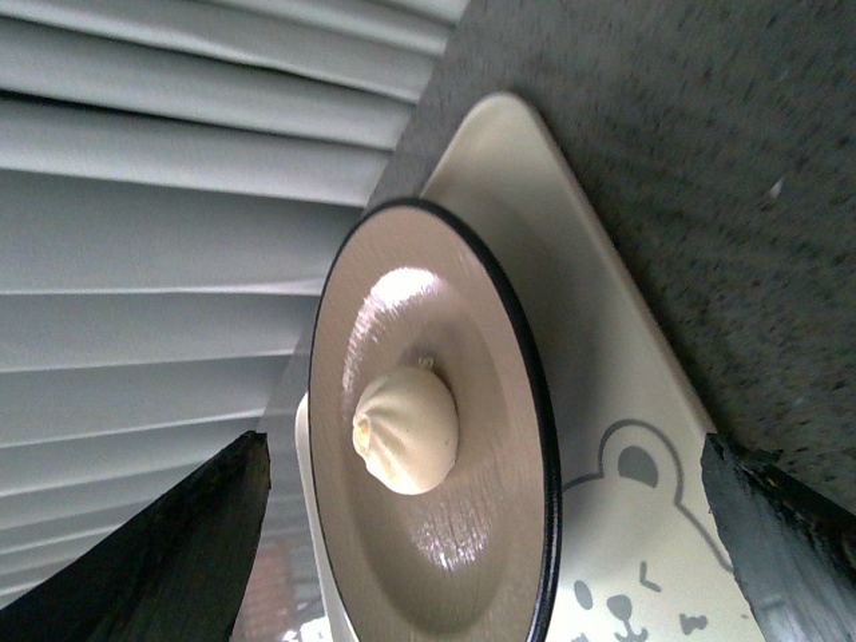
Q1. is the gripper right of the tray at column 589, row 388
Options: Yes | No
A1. No

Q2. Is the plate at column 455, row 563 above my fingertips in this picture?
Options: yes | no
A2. no

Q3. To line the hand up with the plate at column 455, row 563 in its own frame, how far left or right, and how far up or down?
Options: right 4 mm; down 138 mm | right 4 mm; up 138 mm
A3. right 4 mm; down 138 mm

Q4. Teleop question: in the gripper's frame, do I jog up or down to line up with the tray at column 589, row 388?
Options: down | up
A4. down

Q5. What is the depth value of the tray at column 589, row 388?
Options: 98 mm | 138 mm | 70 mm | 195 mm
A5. 195 mm

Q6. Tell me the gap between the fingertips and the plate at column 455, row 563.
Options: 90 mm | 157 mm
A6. 157 mm

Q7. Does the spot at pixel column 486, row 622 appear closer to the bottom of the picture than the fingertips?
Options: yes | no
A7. yes

